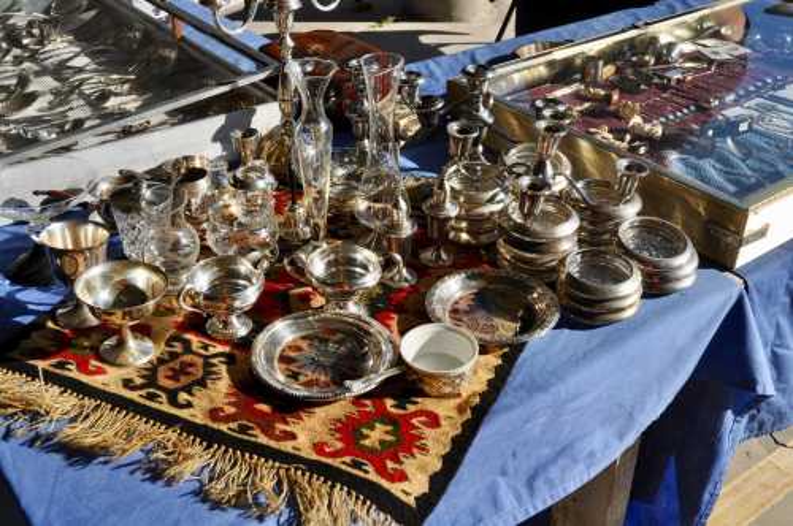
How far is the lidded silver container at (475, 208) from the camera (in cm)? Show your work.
Opposite edges: (477, 160), (477, 246)
True size ≈ 12.9 cm
Size in the image = 246 - 160 = 86 px
Focal length ≈ 790 px
Distance = focal length · true size / size in the image = 790 · 12.9 / 86 = 118.5 cm
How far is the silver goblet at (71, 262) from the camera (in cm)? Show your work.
Opposite edges: (73, 220), (73, 329)
True size ≈ 14.3 cm
Size in the image = 329 - 220 = 109 px
Distance = focal length · true size / size in the image = 790 · 14.3 / 109 = 103.6 cm
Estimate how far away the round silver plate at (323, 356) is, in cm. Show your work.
Opposite edges: (249, 356), (398, 356)
True size ≈ 18.4 cm
Size in the image = 398 - 249 = 149 px
Distance = focal length · true size / size in the image = 790 · 18.4 / 149 = 97.6 cm
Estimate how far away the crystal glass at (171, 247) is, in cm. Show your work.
Opposite edges: (174, 204), (174, 292)
True size ≈ 12.1 cm
Size in the image = 292 - 204 = 88 px
Distance = focal length · true size / size in the image = 790 · 12.1 / 88 = 108.6 cm
